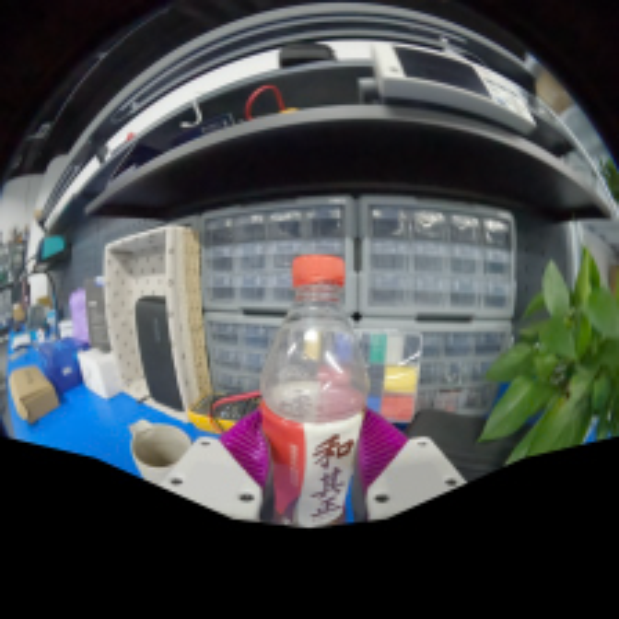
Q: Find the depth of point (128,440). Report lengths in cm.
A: 27.7 cm.
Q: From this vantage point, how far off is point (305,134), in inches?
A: 9.2 in.
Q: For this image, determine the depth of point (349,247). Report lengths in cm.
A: 35.0 cm.
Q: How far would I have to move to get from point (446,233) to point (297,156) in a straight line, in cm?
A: 25.2 cm.
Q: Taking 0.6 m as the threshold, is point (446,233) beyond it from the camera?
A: No.
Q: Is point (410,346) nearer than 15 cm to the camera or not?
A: No.
